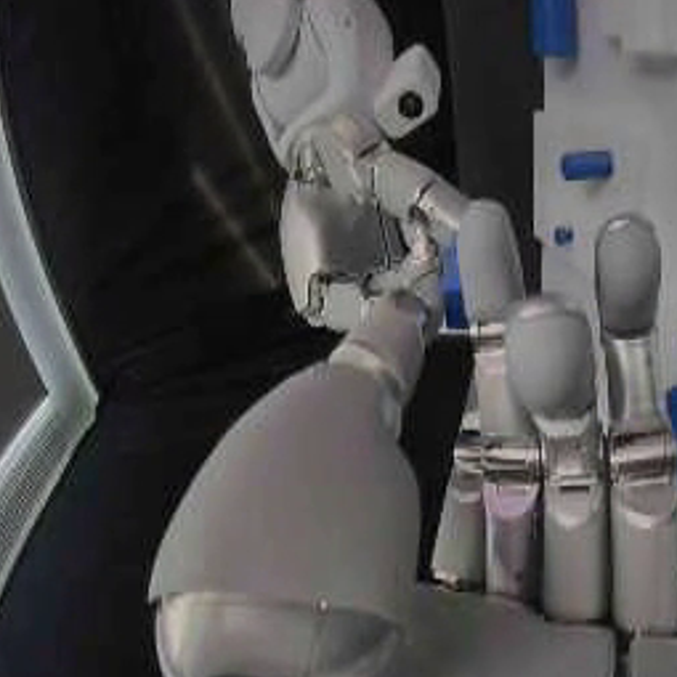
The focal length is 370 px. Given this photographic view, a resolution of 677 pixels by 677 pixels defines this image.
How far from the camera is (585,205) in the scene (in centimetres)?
23.0

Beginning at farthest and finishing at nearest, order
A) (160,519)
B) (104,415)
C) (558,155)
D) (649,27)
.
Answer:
(104,415)
(160,519)
(558,155)
(649,27)

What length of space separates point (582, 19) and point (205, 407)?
57.70 inches

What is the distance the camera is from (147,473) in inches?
46.96

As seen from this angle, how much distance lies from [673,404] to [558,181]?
0.183 m

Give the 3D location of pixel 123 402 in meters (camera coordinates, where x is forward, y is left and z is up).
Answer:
(1.619, 1.057, -0.222)

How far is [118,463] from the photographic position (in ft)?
4.194

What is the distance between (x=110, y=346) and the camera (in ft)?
4.946

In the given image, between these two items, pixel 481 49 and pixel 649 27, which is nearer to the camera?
pixel 649 27

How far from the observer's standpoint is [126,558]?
92.7 cm

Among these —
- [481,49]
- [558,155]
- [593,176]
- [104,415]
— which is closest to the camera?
[593,176]

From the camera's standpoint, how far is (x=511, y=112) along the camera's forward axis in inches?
14.43

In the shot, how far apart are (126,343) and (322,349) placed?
897 millimetres

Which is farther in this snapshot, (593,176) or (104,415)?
(104,415)

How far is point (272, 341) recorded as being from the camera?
5.286ft

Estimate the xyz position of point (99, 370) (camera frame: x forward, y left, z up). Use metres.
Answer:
(1.563, 1.152, -0.097)

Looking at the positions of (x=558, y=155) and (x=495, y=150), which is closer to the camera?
(x=558, y=155)

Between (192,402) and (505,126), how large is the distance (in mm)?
1412

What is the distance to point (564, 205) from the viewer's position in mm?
265

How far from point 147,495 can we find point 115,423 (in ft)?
1.822

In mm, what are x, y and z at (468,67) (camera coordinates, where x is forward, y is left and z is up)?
(477, -182, 342)

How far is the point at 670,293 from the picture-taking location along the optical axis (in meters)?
0.161

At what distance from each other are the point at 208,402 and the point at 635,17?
1.513m
